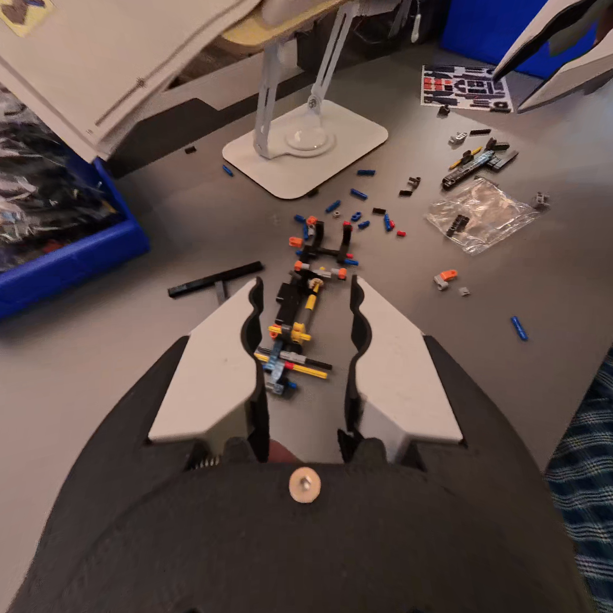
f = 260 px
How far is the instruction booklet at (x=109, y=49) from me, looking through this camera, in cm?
17.1 cm
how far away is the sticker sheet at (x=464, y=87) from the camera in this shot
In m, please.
0.469 m
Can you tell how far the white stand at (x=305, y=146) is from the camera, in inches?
15.0 in
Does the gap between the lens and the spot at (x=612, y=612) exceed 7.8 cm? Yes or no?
yes
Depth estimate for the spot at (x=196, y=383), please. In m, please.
0.074 m
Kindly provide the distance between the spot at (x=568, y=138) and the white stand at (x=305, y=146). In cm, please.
40.0 cm
